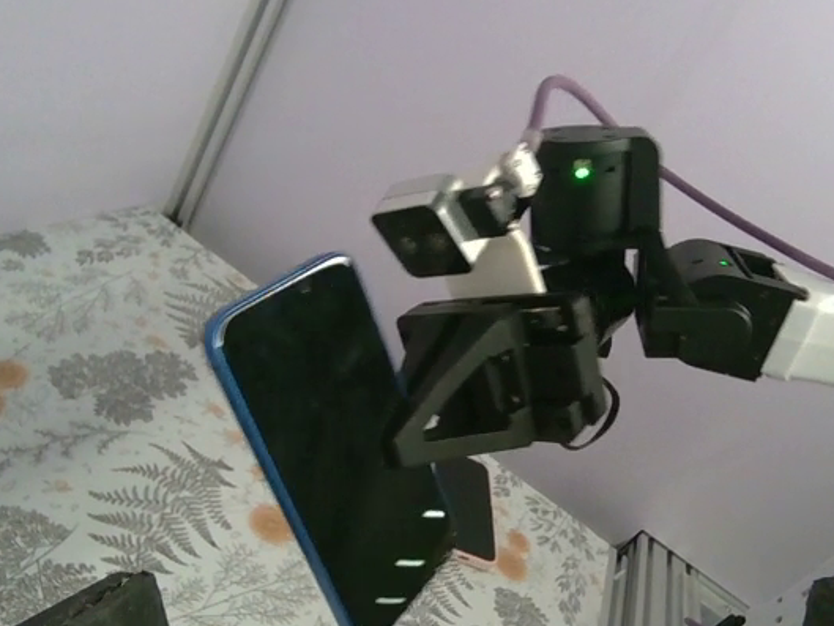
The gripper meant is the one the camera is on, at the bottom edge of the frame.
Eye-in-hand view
Query: How much distance separates the camera from the phone at [300, 361]? Tell me briefly.
Result: Close to 23.7 cm.
Query: How far to the side of the end effector does the phone at [300, 361] lie? Tell me briefly.
Result: Probably 6.4 cm to the left.
